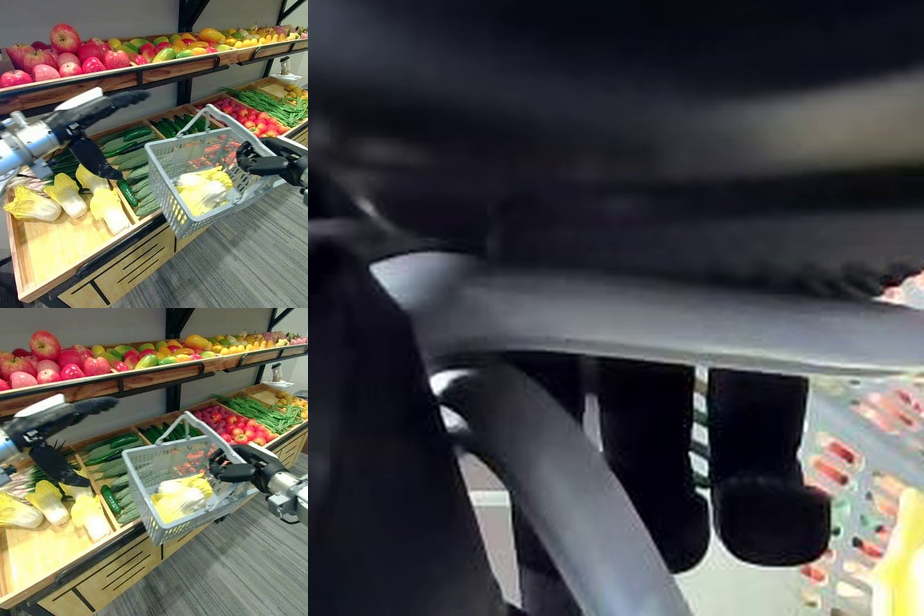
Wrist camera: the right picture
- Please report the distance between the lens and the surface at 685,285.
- 7.3cm
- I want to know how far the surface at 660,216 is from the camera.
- 5.8cm
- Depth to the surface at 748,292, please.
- 7.5cm
